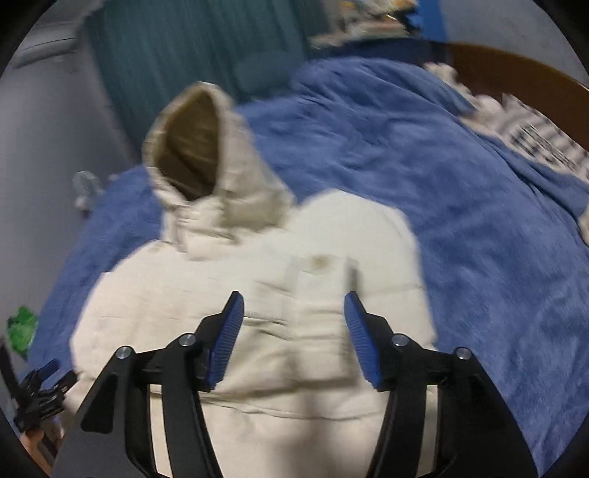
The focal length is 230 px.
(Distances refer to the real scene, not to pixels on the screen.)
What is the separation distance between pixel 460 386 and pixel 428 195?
33.4 cm

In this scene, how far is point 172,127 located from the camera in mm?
353

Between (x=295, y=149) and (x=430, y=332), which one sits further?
(x=295, y=149)

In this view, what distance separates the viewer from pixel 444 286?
215 mm

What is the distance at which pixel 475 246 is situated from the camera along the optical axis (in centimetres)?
21.5

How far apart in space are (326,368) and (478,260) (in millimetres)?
210

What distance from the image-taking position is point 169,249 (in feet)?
1.170

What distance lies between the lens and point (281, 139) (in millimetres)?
586

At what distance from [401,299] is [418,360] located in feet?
0.443

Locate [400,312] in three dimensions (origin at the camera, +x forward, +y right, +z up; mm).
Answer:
(178, 93, -62)

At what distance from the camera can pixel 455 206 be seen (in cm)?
26.6

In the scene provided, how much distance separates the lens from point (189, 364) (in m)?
0.066

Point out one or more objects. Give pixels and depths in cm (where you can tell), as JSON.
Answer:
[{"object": "jacket", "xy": [257, 313]}, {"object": "hood", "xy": [206, 157], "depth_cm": 40.1}, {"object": "striped cloth", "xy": [533, 135]}]

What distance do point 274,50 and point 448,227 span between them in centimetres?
201.5

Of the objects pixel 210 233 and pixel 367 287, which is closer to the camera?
pixel 367 287

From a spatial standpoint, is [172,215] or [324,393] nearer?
[324,393]

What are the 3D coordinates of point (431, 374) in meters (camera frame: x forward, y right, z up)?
(0.061, 0.050, -0.048)

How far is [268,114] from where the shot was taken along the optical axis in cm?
66.7
